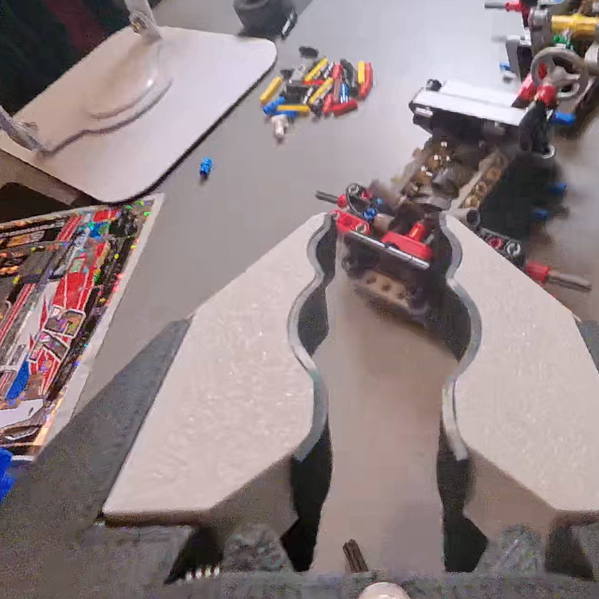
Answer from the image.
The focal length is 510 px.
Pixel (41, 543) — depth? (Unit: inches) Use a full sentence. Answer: The camera sees pixel (41, 543) at a depth of 2.7 in.
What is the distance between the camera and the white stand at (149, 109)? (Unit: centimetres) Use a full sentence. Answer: In this image, the depth of the white stand at (149, 109) is roughly 39.4 cm.
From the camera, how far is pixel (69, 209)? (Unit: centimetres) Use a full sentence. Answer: In camera coordinates, pixel (69, 209) has a depth of 37.0 cm.
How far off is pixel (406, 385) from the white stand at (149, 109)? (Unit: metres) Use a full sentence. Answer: Between the white stand at (149, 109) and pixel (406, 385), the distance is 0.303 m.
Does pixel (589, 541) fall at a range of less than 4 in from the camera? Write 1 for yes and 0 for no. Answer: 1
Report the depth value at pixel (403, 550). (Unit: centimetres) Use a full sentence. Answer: The range from the camera to pixel (403, 550) is 16.8 cm.
